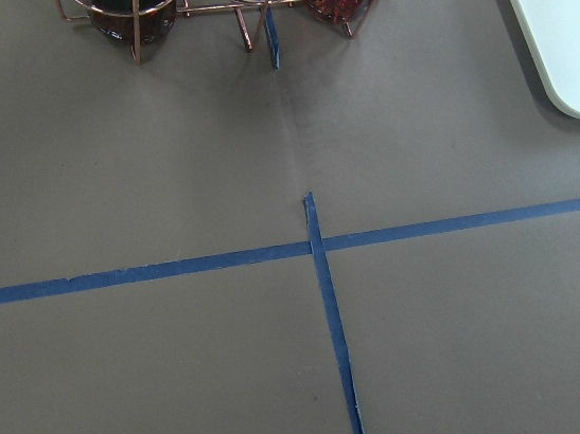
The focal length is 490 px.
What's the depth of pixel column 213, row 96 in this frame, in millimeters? Pixel column 213, row 96 sits about 370 millimeters away.
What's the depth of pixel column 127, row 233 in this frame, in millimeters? Pixel column 127, row 233 sits about 326 millimeters away.
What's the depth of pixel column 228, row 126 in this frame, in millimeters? Pixel column 228, row 126 sits about 365 millimeters away.
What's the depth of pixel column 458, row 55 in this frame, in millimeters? Pixel column 458, row 55 sits about 434 millimeters away.
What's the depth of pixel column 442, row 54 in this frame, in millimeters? Pixel column 442, row 54 sits about 430 millimeters away.
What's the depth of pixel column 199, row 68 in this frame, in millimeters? Pixel column 199, row 68 sits about 374 millimeters away.
